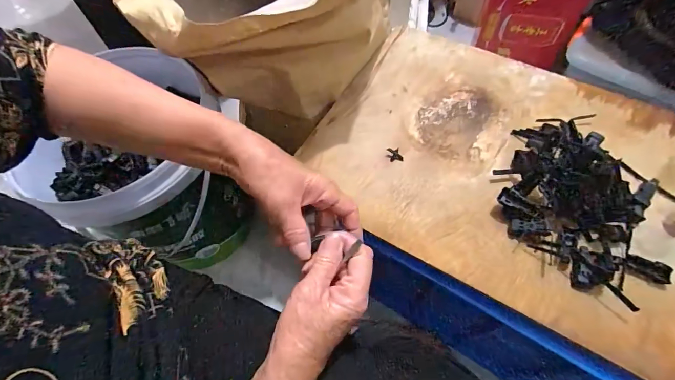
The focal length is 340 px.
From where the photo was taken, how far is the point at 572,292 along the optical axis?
15.52 inches

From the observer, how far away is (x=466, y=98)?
21.65 inches

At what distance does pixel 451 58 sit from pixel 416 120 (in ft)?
0.507

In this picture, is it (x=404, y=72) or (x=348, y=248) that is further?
(x=404, y=72)

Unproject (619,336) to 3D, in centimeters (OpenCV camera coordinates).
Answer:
(30.7, 15.9, 37.2)

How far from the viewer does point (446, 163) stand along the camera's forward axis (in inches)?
19.56

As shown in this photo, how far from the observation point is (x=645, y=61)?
2.394ft

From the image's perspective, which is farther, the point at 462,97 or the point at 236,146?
the point at 462,97

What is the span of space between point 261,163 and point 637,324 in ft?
1.438

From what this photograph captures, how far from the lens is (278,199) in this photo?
302 millimetres

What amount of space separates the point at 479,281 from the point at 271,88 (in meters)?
0.399

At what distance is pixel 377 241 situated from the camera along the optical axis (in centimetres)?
44.9

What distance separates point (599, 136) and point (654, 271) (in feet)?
0.628

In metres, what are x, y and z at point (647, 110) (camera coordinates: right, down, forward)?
(0.463, -0.118, 0.512)

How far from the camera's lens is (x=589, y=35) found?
0.766 m

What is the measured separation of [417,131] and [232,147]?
0.316m

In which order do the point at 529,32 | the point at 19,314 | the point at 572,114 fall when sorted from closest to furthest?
the point at 19,314
the point at 572,114
the point at 529,32

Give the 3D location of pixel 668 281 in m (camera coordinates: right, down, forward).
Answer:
(0.375, 0.103, 0.387)

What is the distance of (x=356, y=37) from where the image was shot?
19.39 inches

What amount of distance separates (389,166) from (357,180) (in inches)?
2.04

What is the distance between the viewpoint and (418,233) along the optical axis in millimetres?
448

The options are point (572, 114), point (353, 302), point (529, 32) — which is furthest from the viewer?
point (529, 32)

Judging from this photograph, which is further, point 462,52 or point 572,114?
point 462,52
